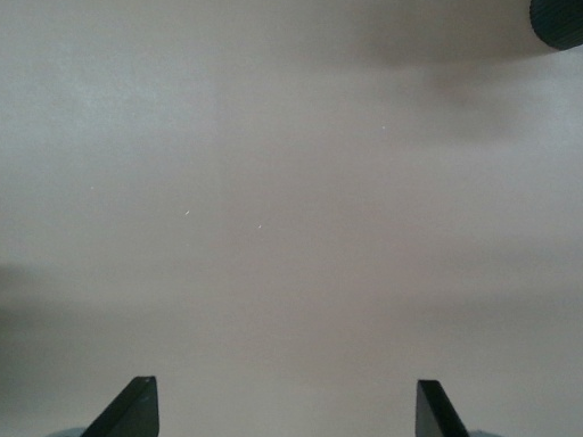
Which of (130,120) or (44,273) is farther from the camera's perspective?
(44,273)

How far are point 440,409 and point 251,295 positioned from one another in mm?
504

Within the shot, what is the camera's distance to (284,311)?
61.4 cm

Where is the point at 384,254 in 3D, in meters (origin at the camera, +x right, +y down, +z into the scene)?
(0.127, 0.049, 0.595)

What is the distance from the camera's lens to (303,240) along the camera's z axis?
0.599 metres

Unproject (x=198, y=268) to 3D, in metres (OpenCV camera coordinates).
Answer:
(-0.126, 0.068, 0.612)

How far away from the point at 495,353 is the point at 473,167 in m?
0.268

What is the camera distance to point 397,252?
593mm

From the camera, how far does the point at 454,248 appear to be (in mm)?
588

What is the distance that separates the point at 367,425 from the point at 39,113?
2.042 feet

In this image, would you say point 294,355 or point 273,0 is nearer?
point 273,0

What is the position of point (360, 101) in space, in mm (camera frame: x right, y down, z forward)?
(90, -150, 568)

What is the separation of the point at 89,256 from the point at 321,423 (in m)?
0.407

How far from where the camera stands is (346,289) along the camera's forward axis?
1.985 ft

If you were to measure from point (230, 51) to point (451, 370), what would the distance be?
53.0 cm

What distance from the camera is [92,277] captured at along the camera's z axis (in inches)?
24.52

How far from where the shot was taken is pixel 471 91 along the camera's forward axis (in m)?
0.557

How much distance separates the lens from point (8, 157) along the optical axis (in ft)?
1.983

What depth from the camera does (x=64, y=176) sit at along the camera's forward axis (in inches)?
23.78

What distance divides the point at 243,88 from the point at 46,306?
16.11 inches
